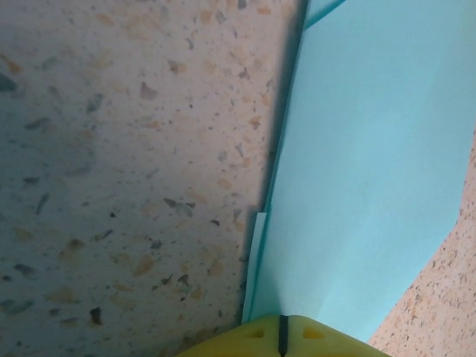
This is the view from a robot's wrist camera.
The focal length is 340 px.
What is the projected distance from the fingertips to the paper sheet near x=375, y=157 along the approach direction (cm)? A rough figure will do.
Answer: 3
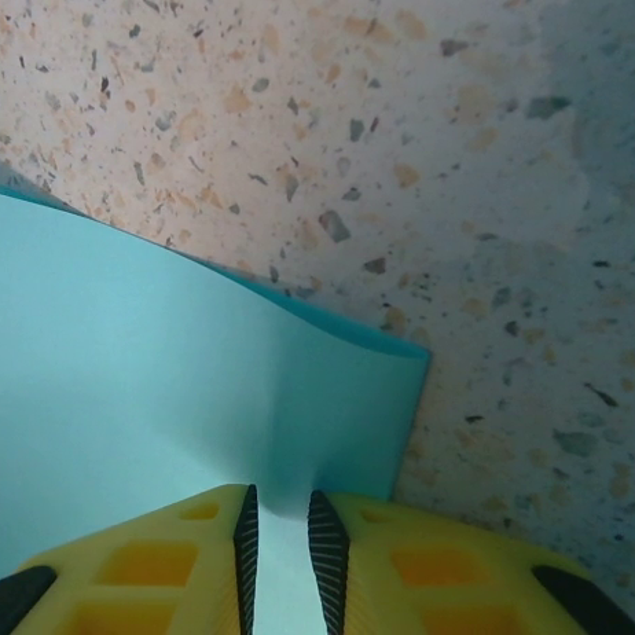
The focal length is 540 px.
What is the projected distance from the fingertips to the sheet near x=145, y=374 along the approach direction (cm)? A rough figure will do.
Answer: 2
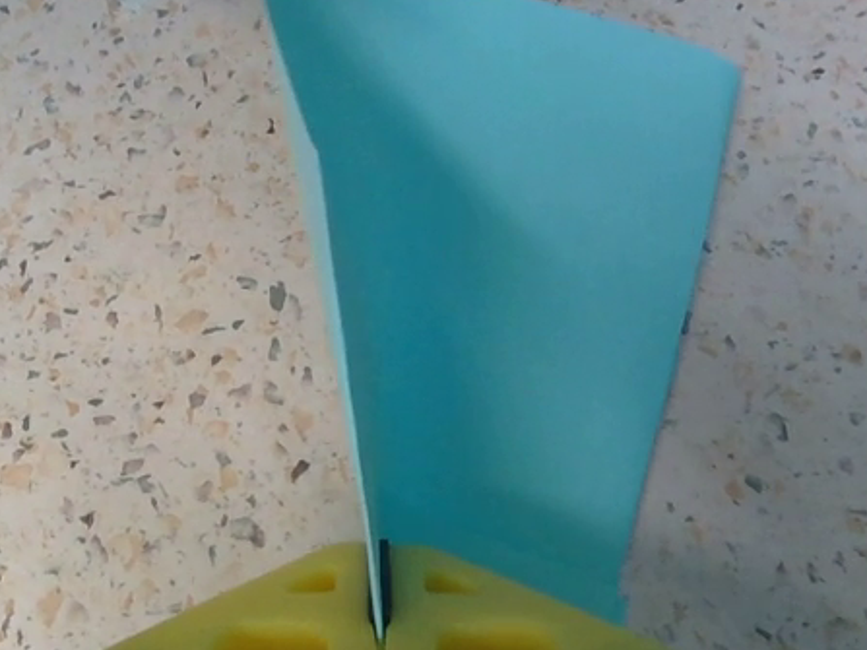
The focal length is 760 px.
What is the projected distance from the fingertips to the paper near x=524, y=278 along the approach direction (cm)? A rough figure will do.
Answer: 5
